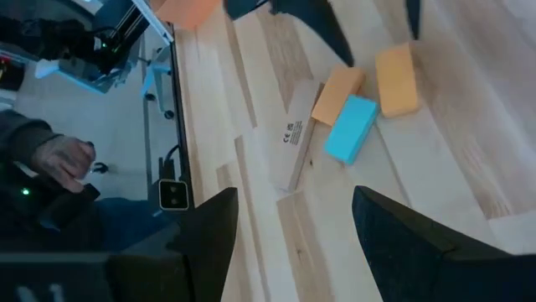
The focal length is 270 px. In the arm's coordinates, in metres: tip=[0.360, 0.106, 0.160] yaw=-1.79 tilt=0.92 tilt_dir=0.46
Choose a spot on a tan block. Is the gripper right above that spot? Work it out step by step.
Tan block: at (397, 85)
Spot straight below the gripper: (406, 220)
Error right in the picture ≈ 0.014 m, after correcting for the viewing angle (in raw pixels, the point is left of the landing spot)
Error up in the picture ≈ 0.115 m
Picture right, in the arm's axes = (cos(yaw), sin(yaw)) = (cos(-1.79), sin(-1.79)) = (-0.217, -0.976)
Picture up, in the arm's axes = (-sin(yaw), cos(yaw)) = (0.976, -0.217)
Move = error right × picture right + error up × picture up = 0.014 × (-0.217, -0.976) + 0.115 × (0.976, -0.217) = (0.109, -0.039) m
New position = tip + move = (0.360, 0.106) + (0.109, -0.039) = (0.469, 0.067) m
Distance to move = √(0.109² + (-0.039)²) = 0.116 m
Lined up (within 0.02 m)? 0.116 ≥ 0.02, so no
